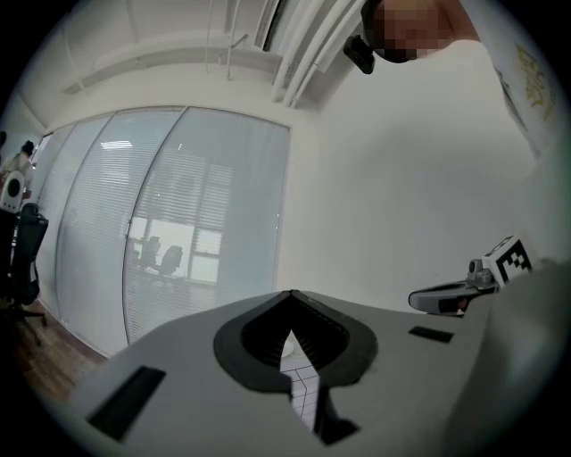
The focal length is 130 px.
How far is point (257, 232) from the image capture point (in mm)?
879

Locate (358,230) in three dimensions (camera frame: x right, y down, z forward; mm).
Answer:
(376, 22, 663)

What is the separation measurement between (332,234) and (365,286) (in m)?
0.39

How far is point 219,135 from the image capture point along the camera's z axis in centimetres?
90.7

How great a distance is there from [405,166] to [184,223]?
3.986ft

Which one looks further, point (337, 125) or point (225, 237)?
point (337, 125)

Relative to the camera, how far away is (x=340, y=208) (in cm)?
82.0

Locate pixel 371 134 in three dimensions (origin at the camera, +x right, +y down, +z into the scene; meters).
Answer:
(0.496, -0.543, 0.623)

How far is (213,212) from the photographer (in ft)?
2.63

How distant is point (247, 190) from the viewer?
2.977ft

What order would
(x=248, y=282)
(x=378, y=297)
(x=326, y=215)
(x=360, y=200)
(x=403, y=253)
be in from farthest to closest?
1. (x=326, y=215)
2. (x=248, y=282)
3. (x=360, y=200)
4. (x=378, y=297)
5. (x=403, y=253)

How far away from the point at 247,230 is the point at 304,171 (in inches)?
27.22

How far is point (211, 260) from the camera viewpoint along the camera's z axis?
75.0 centimetres

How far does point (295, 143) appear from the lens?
113.8 centimetres

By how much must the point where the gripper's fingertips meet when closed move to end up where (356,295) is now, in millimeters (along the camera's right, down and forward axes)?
(335, 291, 471)

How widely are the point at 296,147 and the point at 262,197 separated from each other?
61.4 centimetres

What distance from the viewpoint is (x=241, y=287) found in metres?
0.78

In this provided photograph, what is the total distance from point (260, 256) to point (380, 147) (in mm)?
950

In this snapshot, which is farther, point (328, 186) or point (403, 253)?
point (328, 186)

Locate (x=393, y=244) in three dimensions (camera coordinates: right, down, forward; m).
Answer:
(0.438, 0.072, 0.465)

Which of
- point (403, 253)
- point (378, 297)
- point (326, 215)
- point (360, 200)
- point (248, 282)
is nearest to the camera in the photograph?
point (403, 253)

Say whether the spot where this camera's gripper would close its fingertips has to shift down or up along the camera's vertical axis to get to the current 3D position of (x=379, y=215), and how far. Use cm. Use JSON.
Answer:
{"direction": "up", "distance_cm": 10.5}

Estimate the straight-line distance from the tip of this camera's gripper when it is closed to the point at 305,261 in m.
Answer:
0.88

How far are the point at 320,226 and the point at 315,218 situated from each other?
92mm

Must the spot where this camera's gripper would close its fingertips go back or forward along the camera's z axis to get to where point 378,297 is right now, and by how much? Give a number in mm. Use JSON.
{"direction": "forward", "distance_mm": 358}

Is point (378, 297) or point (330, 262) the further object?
point (330, 262)

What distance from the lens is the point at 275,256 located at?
0.89m
